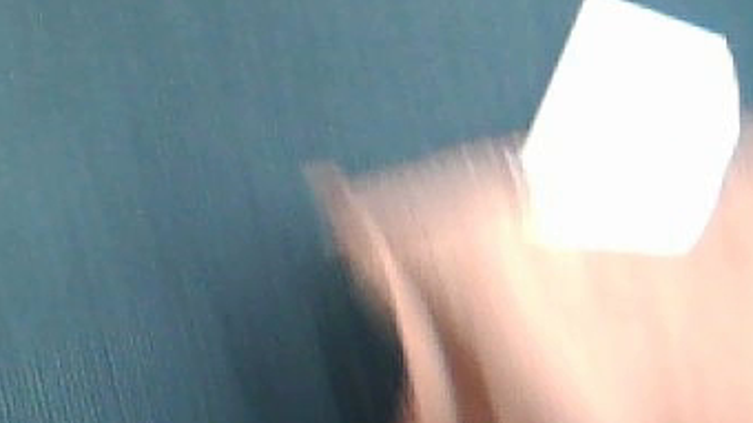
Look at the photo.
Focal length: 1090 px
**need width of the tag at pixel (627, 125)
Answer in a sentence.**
Width-wise, the tag at pixel (627, 125) comes in at 0.039 meters.

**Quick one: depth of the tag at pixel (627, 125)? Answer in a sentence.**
The tag at pixel (627, 125) has a depth from the camera of 0.220 meters.

